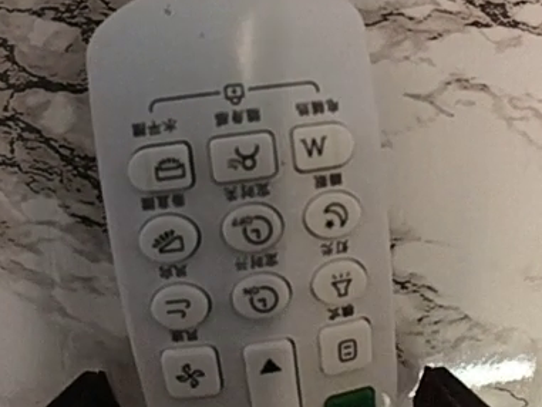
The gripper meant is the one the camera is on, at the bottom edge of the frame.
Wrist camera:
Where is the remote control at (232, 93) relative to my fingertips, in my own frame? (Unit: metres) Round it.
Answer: 0.01 m left; 0.06 m up; 0.01 m forward
